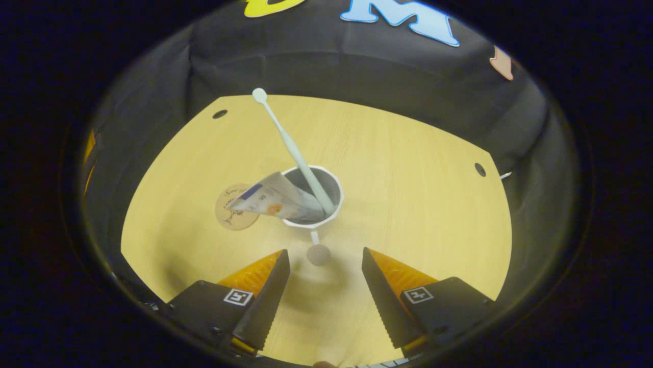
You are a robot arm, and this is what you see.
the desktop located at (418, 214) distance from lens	26 cm
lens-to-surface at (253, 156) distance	31 cm
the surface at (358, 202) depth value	27 cm
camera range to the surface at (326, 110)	41 cm
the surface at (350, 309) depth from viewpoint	17 cm
